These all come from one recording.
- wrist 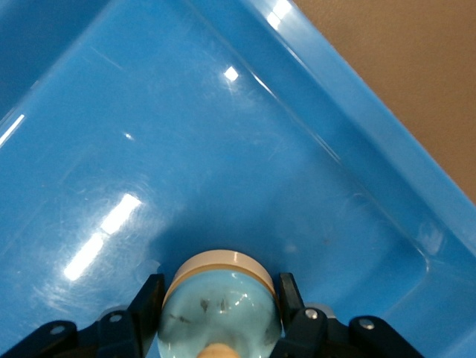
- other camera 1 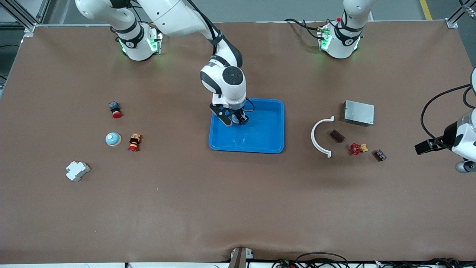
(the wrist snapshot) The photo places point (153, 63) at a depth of one hundred forty-five millimetres.
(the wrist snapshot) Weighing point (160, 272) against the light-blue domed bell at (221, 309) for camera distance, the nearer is the light-blue domed bell at (221, 309).
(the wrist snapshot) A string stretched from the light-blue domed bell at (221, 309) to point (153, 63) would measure one hundred twenty-one millimetres.
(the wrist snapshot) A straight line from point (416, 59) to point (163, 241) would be one hundred sixty-four millimetres long.
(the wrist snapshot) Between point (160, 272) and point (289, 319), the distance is seventy-six millimetres.
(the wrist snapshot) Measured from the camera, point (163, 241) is one hundred fifty-seven millimetres away.
